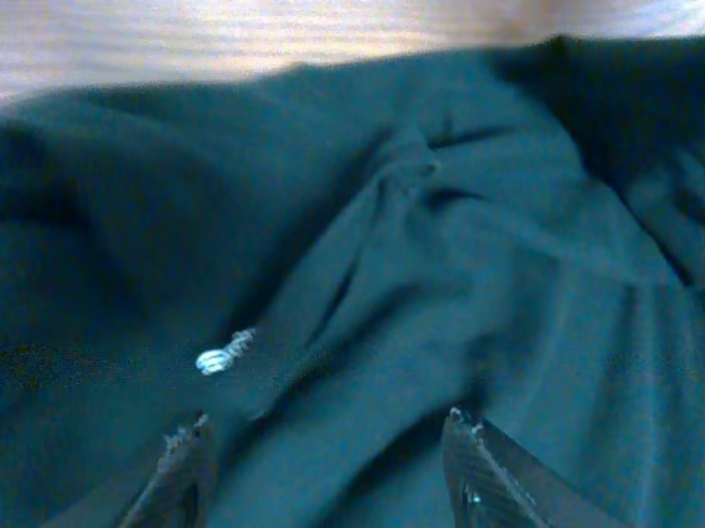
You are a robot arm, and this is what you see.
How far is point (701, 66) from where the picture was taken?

281 mm

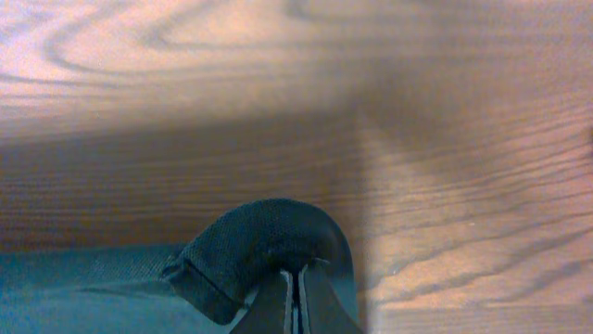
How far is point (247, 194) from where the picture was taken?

253 mm

